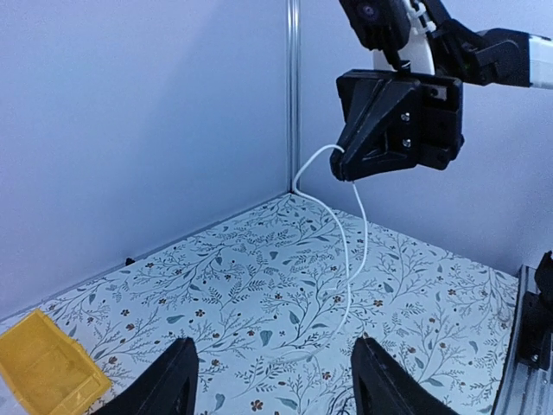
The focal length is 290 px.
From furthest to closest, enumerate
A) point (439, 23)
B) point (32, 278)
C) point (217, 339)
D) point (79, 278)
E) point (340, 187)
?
1. point (340, 187)
2. point (79, 278)
3. point (32, 278)
4. point (217, 339)
5. point (439, 23)

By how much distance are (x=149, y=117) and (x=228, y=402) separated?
0.550m

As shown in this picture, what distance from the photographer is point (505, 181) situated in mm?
524

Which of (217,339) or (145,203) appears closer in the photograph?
(217,339)

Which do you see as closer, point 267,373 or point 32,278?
point 267,373

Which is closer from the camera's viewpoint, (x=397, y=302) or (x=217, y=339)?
(x=217, y=339)

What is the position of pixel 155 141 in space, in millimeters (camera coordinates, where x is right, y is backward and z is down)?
(-259, -603, -136)

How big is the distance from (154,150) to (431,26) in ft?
1.871

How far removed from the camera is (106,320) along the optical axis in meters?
0.440

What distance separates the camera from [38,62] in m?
0.370

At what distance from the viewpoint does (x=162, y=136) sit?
2.005 ft

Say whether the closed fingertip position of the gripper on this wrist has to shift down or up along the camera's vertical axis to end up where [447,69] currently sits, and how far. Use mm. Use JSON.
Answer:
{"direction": "up", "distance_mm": 178}

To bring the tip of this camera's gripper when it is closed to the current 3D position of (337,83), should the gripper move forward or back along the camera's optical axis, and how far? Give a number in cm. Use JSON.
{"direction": "forward", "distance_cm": 12.7}

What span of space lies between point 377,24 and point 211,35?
573mm

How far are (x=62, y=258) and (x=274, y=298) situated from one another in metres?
0.449

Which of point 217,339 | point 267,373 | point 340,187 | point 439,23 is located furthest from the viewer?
point 340,187

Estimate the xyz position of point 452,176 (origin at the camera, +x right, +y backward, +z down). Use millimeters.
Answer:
(427, -616, -64)

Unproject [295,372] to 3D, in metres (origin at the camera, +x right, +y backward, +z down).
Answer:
(0.030, -0.368, 0.237)

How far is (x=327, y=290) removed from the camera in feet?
1.727

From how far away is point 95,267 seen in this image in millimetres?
568

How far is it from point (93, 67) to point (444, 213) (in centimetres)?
84.8

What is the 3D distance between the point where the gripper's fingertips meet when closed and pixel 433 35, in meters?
0.277

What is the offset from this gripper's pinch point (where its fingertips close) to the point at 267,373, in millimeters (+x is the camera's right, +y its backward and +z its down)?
(-9, -273, 187)

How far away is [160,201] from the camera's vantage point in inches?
25.71

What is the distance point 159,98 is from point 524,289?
90.1 cm

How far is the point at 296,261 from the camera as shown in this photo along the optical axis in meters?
0.610

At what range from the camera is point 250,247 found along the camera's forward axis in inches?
25.93
